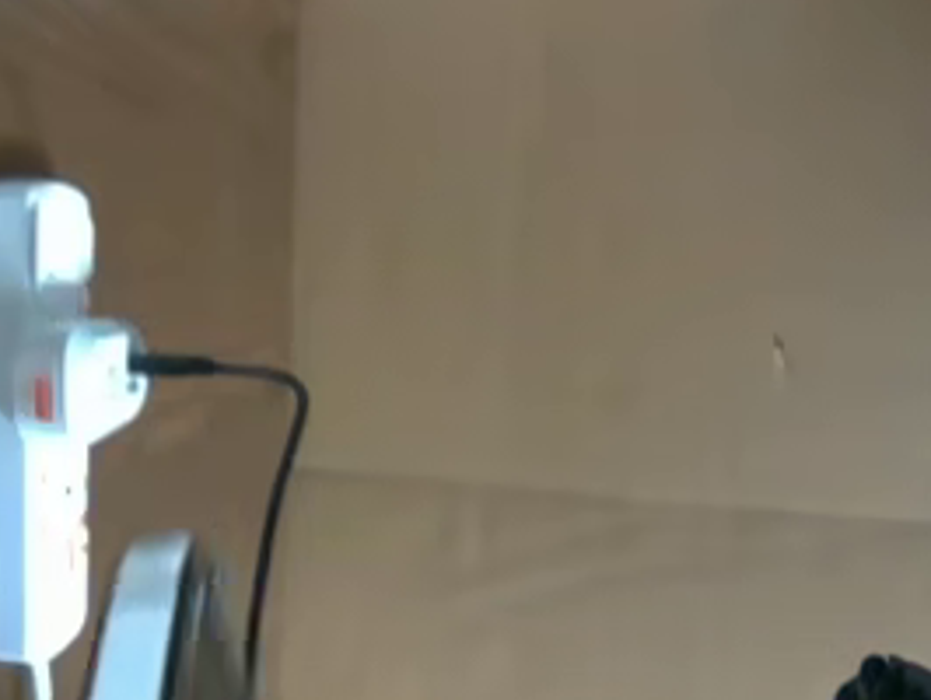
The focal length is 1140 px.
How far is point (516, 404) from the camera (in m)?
0.846
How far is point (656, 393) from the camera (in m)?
0.815
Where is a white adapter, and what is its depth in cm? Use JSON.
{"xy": [61, 390], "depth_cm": 45.4}
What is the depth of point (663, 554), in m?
0.817
